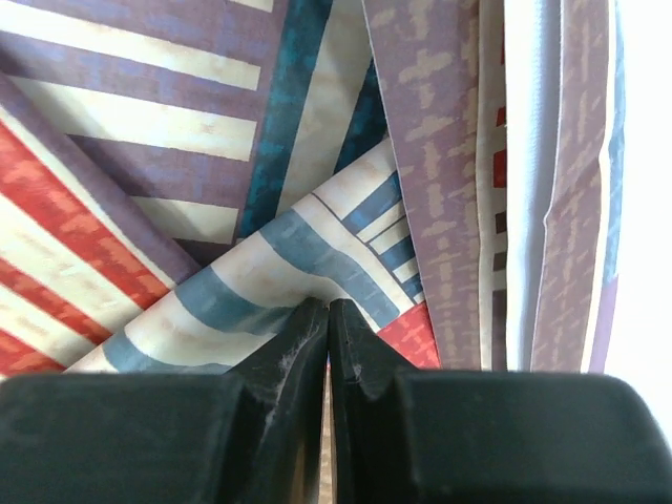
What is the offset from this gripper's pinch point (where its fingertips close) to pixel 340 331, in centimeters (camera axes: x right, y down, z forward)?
(0.3, 0.2, -4.9)

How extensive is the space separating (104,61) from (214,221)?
0.052m

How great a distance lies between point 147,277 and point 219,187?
35 millimetres

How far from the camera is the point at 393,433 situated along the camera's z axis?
0.031m

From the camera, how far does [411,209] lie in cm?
12.6

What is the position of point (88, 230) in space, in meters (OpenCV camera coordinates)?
(-0.068, -0.005, 0.106)

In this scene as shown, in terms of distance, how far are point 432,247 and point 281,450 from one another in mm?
96

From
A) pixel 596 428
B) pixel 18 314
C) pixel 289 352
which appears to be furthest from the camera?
pixel 18 314

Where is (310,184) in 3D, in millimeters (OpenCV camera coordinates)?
(-9, -21, 128)

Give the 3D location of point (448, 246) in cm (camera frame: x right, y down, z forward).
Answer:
(3.7, -0.1, 13.6)

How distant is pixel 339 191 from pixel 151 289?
0.212 ft

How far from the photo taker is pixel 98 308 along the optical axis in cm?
12.0

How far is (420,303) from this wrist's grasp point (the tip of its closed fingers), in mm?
33

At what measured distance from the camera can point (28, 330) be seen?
11.6 cm

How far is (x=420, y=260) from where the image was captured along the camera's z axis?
139 millimetres

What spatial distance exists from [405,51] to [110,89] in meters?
0.067

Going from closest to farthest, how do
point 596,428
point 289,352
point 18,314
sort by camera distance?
point 596,428
point 289,352
point 18,314

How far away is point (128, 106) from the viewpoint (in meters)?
0.092

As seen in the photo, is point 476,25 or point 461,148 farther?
point 461,148

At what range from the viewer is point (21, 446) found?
0.087ft

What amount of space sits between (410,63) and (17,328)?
5.12 inches

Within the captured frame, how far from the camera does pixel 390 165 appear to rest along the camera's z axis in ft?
0.391

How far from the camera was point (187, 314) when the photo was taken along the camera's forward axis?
11.9 centimetres

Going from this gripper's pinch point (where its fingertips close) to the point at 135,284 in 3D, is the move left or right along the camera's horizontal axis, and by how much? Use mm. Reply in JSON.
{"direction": "left", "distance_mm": 59}

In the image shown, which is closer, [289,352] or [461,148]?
[289,352]
